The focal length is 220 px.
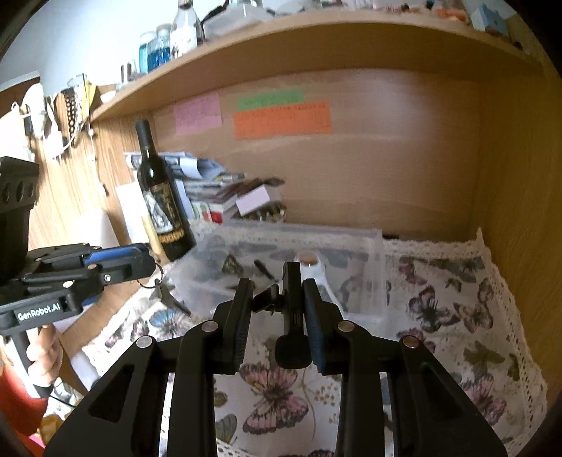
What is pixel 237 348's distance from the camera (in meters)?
0.07

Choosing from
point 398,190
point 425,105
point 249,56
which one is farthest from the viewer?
point 398,190

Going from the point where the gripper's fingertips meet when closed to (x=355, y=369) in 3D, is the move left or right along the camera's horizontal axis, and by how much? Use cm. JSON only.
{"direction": "right", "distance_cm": 2.4}

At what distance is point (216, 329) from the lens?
74 millimetres

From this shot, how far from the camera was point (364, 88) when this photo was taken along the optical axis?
300mm

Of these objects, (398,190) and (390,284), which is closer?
(390,284)

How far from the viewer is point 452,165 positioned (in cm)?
29.6

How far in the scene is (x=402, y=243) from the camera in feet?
1.15

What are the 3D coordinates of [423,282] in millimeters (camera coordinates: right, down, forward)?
(224, 75, 269)

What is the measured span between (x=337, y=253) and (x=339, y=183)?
0.467 feet

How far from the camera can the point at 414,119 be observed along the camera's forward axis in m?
0.29

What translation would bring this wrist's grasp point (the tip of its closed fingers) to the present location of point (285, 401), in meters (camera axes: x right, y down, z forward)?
(0.009, 0.127, 0.035)

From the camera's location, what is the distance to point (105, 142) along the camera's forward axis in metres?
0.36

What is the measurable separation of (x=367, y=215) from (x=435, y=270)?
0.18m

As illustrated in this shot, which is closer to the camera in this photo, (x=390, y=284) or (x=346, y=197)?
(x=390, y=284)

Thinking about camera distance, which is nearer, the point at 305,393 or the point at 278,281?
the point at 305,393

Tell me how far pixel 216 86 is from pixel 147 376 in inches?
18.80

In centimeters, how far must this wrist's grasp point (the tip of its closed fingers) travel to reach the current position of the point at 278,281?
19.5

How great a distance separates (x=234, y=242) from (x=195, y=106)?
333 millimetres

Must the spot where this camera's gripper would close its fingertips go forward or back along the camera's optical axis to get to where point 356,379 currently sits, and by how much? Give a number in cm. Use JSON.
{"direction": "back", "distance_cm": 7.9}

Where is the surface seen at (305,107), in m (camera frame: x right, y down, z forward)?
(0.056, -0.236, 0.358)

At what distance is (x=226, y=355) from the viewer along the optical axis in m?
0.07

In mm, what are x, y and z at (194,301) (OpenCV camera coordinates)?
(-108, 91, 262)

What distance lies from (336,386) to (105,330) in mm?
341

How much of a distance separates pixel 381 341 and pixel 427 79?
425 millimetres

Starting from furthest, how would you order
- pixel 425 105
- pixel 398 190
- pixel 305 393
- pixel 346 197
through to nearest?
pixel 346 197 → pixel 398 190 → pixel 425 105 → pixel 305 393

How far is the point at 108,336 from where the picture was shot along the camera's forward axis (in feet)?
0.76
